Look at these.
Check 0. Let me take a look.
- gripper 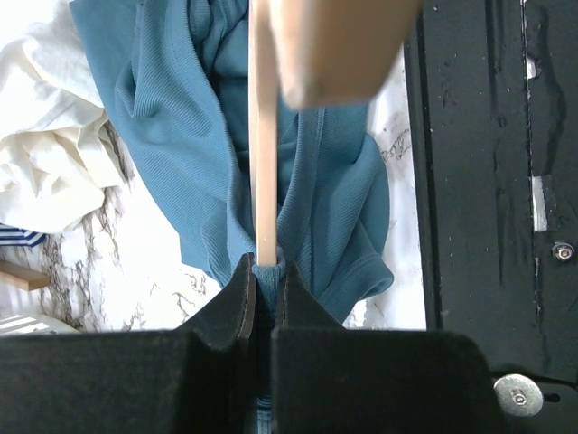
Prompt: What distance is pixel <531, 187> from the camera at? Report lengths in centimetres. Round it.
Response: 23

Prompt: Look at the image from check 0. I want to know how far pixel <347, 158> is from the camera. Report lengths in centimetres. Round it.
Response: 25

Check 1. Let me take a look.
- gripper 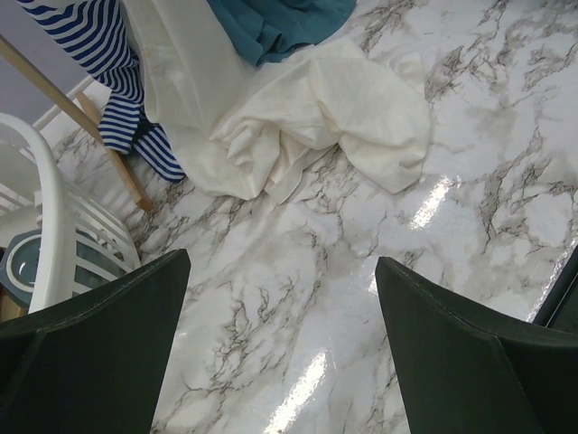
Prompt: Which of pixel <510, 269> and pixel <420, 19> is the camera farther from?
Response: pixel <420, 19>

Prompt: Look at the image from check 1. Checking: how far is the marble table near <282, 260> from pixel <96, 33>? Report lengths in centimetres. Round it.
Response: 26

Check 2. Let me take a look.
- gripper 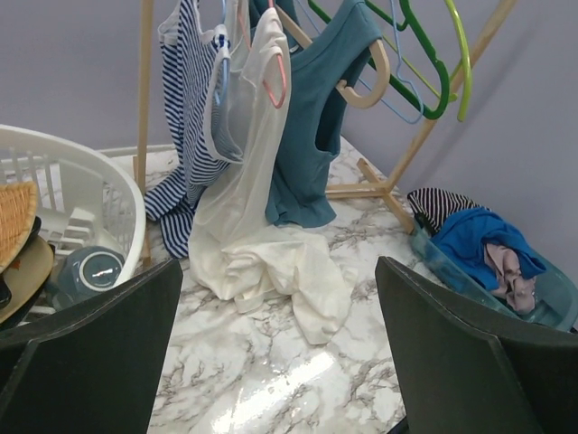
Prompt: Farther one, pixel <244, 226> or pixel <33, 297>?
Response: pixel <244, 226>

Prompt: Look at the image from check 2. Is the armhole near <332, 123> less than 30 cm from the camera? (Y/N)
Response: N

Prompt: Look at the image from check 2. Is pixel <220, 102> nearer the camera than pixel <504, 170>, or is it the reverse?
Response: pixel <220, 102>

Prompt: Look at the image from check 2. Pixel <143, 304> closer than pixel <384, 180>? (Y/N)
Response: Y

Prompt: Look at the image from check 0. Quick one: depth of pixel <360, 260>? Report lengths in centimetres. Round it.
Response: 23

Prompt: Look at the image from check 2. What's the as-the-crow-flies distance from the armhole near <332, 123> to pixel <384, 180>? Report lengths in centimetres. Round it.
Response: 49

